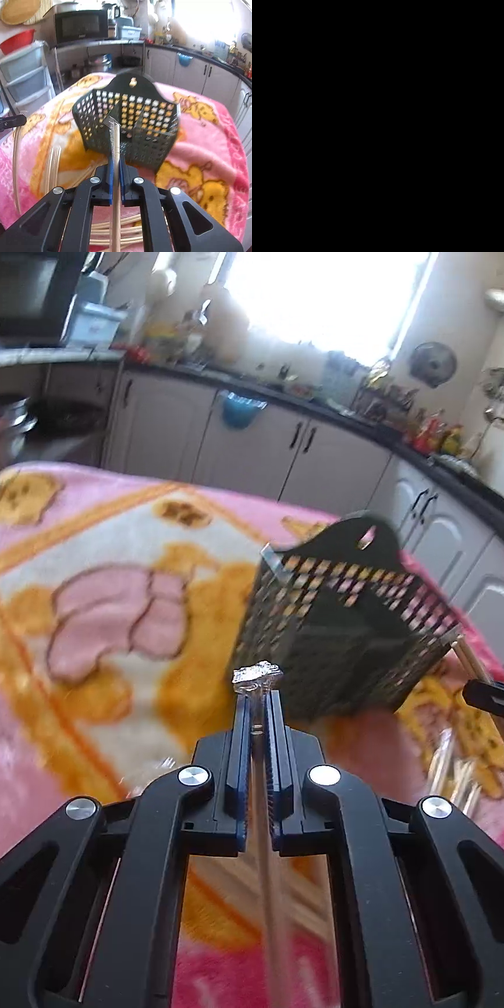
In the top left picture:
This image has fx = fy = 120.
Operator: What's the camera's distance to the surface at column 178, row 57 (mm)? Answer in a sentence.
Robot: The distance from the camera to the surface at column 178, row 57 is 1141 mm.
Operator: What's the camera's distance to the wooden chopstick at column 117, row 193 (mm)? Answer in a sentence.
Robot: The distance from the camera to the wooden chopstick at column 117, row 193 is 92 mm.
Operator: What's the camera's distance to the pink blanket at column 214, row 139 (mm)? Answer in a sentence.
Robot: The distance from the camera to the pink blanket at column 214, row 139 is 290 mm.
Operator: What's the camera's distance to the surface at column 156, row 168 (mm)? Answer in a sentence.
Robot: The distance from the camera to the surface at column 156, row 168 is 221 mm.
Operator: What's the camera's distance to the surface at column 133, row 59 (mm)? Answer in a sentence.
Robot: The distance from the camera to the surface at column 133, row 59 is 1337 mm.
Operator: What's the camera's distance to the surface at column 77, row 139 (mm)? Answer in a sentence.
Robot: The distance from the camera to the surface at column 77, row 139 is 287 mm.
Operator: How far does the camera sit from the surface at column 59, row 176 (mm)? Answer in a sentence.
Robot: The distance between the camera and the surface at column 59, row 176 comes out to 205 mm.
